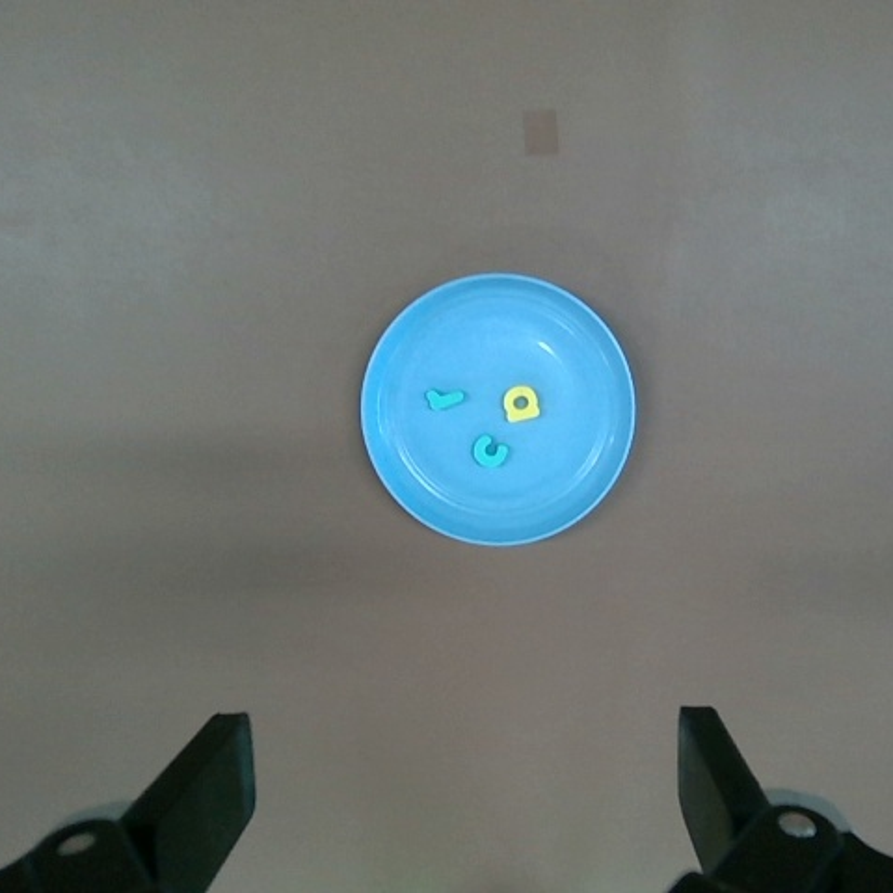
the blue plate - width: 0.20 m.
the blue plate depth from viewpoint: 0.53 m.
